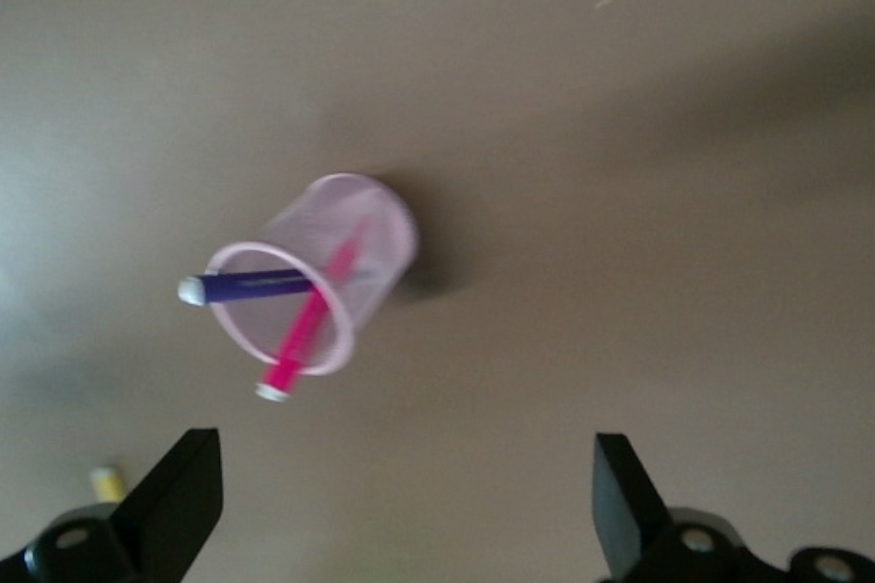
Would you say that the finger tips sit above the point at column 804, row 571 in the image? Yes.
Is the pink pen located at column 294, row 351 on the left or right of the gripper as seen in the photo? Left.
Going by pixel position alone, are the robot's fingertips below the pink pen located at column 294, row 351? Yes.
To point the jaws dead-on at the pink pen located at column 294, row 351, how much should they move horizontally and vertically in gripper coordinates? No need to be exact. Left: 0.08 metres / down: 0.04 metres.
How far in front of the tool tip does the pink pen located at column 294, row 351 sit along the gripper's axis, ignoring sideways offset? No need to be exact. 0.18 metres.
